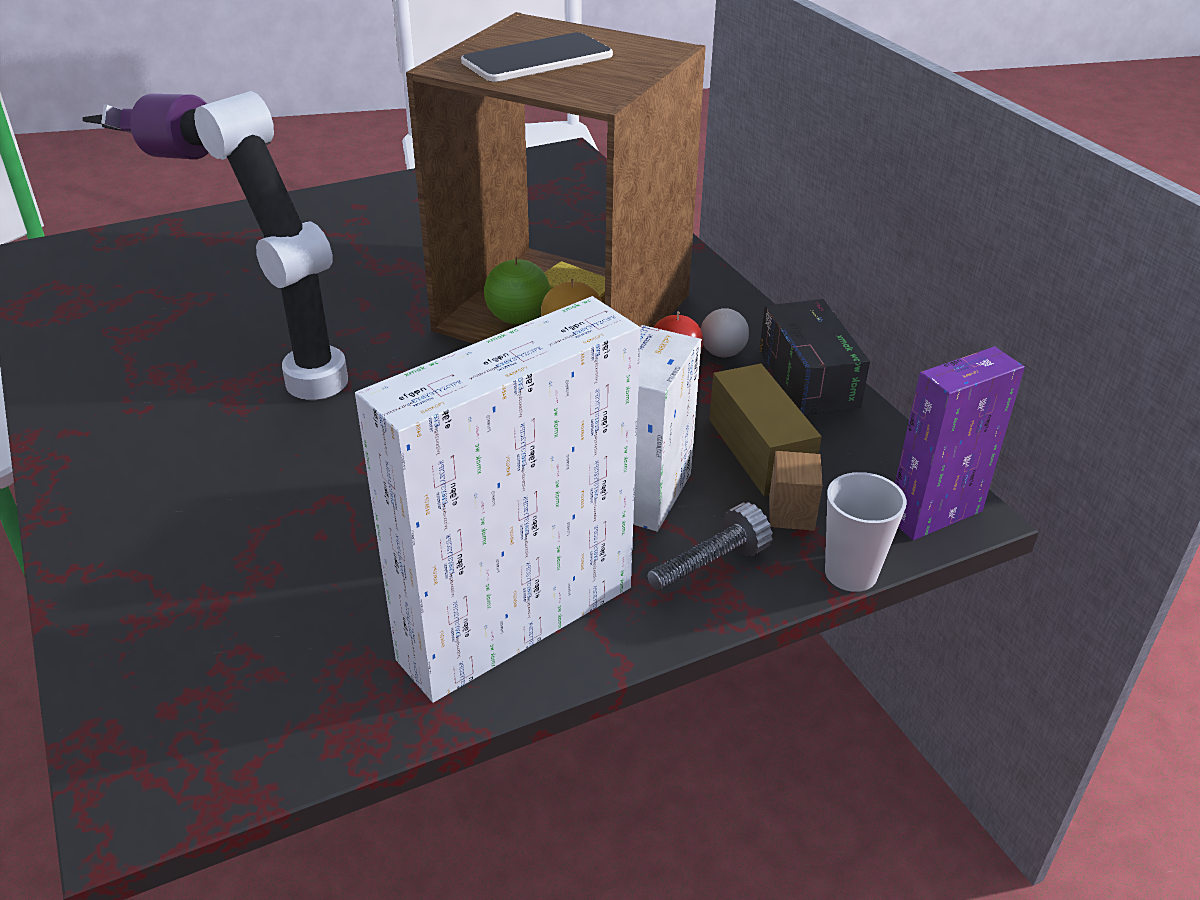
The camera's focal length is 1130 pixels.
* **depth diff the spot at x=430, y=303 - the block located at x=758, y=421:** 21 centimetres.
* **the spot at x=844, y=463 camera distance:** 117 centimetres.
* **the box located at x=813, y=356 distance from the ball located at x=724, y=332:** 12 centimetres.
